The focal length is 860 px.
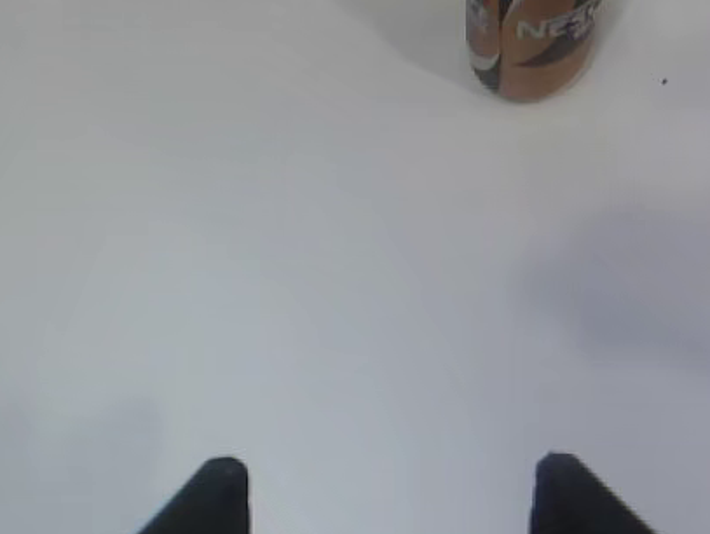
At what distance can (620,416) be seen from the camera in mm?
358

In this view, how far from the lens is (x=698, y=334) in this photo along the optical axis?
0.36m

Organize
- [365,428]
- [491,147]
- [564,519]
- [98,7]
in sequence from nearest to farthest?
[564,519]
[365,428]
[491,147]
[98,7]

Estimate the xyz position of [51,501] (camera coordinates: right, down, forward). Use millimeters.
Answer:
(-133, 103, 380)

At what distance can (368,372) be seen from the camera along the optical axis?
37.8 centimetres

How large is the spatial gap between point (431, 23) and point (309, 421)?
203mm

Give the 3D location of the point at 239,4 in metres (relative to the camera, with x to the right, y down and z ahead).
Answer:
(-0.059, -0.134, 0.445)

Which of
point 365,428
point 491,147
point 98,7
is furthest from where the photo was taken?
point 98,7

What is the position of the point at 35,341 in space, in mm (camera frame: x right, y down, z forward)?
(-149, 35, 404)

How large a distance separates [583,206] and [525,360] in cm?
7.6

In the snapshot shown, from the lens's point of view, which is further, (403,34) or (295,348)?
(403,34)

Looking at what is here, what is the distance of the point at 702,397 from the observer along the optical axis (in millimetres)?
355

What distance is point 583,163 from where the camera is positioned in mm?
393

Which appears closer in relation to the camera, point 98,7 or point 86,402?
point 86,402

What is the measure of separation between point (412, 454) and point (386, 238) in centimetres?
9.9

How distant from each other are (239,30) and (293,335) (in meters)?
0.16

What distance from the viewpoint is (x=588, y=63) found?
40.8 cm

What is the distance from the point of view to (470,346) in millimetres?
375

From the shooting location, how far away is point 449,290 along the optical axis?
1.260 feet

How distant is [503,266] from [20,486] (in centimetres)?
23.6

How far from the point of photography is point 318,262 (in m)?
0.40

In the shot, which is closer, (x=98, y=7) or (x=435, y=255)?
(x=435, y=255)

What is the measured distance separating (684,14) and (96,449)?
338 millimetres
